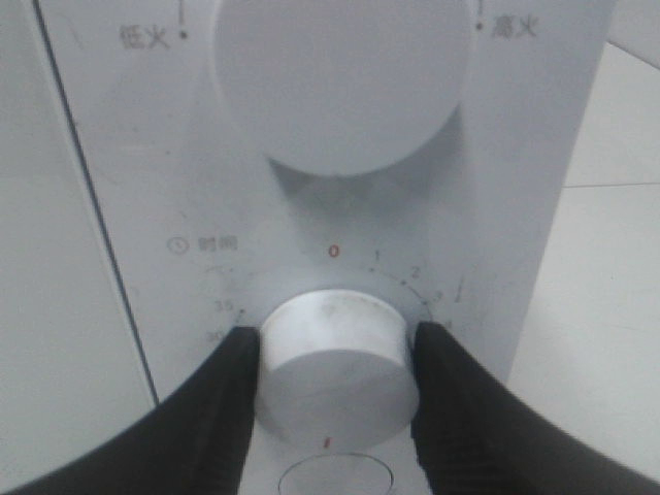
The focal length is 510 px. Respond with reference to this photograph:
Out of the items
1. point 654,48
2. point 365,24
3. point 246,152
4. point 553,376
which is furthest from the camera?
point 654,48

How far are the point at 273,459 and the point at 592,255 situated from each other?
0.268 meters

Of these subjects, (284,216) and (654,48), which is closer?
(284,216)

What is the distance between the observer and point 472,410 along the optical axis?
0.081 meters

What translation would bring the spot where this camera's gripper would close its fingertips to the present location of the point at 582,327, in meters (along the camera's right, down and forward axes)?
(0.135, 0.023, 0.158)

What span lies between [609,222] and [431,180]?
0.318 meters

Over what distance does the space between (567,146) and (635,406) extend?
0.623ft

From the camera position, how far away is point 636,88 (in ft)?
1.961

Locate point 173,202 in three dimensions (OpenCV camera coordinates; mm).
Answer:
(-30, -5, 98)

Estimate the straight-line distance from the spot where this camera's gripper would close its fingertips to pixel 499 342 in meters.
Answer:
0.043

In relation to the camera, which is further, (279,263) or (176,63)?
(279,263)

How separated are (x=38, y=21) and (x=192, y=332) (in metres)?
0.067

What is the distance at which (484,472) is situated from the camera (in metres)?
0.071

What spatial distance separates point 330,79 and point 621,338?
0.262 metres

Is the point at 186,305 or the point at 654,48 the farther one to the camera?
the point at 654,48

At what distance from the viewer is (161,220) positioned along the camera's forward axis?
100mm

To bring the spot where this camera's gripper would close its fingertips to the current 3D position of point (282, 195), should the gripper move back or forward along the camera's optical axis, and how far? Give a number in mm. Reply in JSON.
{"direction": "back", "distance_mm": 22}

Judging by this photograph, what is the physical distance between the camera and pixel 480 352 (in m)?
0.129

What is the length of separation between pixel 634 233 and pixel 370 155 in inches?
13.41

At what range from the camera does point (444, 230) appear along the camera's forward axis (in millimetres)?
106

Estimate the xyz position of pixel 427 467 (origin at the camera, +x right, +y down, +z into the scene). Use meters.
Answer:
(0.019, 0.047, 0.102)

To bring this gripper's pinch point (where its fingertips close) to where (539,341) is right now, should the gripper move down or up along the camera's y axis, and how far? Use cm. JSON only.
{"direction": "down", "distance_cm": 2.8}

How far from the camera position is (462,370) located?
94mm

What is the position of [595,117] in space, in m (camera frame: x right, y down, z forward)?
(0.268, -0.111, 0.525)

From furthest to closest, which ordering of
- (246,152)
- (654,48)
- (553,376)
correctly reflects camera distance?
(654,48)
(553,376)
(246,152)

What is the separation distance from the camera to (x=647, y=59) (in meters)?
0.654

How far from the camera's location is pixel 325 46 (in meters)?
0.071
